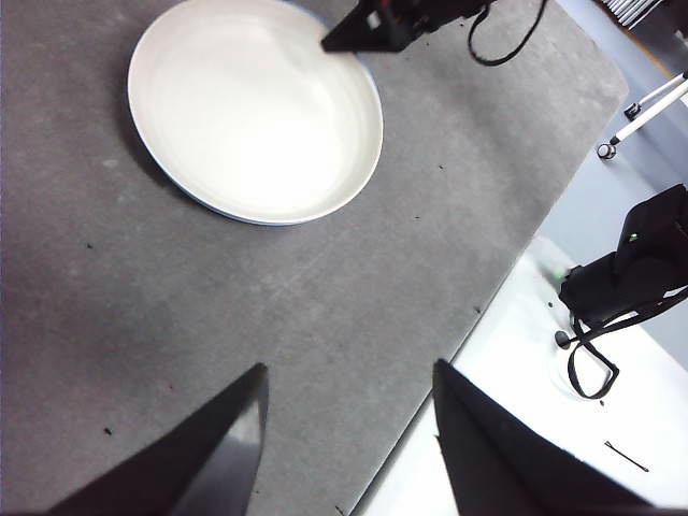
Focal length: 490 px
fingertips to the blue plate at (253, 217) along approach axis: 257mm
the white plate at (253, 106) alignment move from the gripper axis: 90mm left, then 45mm up
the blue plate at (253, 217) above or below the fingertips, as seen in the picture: above
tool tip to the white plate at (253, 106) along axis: 353mm
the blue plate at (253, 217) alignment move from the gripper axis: 77mm left, then 31mm down
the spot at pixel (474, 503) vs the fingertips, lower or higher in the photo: lower
